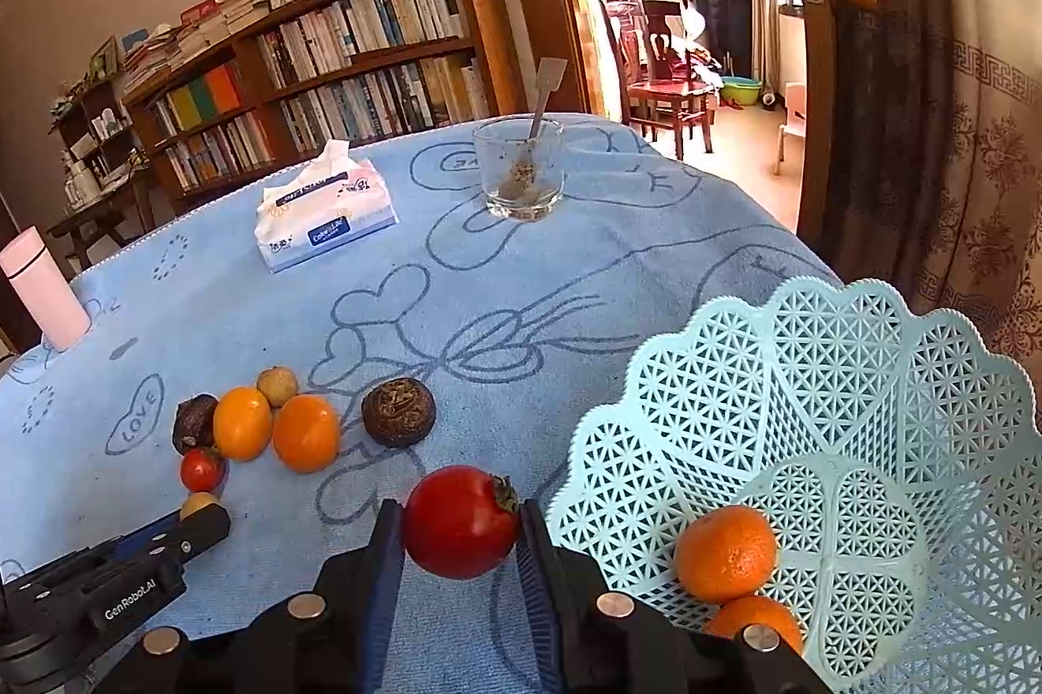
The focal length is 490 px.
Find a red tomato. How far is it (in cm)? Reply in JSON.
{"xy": [462, 522], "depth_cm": 11.9}
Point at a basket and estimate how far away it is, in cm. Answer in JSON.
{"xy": [857, 382], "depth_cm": 16.1}
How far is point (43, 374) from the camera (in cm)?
42.1
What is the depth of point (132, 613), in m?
0.12
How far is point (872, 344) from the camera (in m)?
0.15
